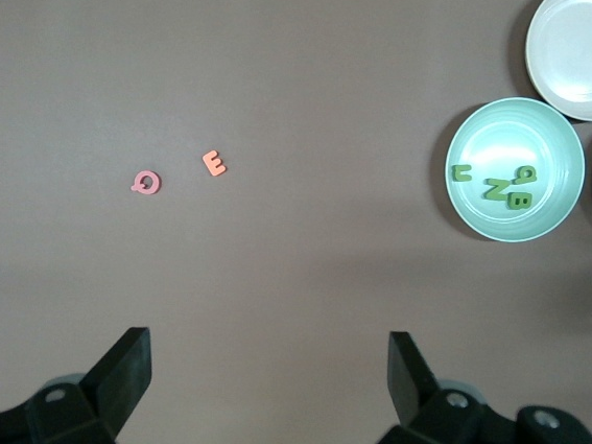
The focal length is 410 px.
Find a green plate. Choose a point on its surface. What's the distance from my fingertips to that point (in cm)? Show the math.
Where the fingertips would meet: at (270, 350), depth: about 16.4 cm
Green plate: at (516, 157), depth: about 57.3 cm
Forward = object depth - fingertip depth = 57.3 - 16.4 = 40.9 cm
Right of the fingertips: about 32.5 cm
Down from the fingertips: about -12.0 cm
Total distance = sqrt(forward^2 + right^2 + down^2) = sqrt(40.9^2 + 32.5^2 + (-12.0)^2) = 53.6 cm
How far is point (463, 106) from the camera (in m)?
0.57
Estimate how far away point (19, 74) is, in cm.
53.9
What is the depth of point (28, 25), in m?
0.54
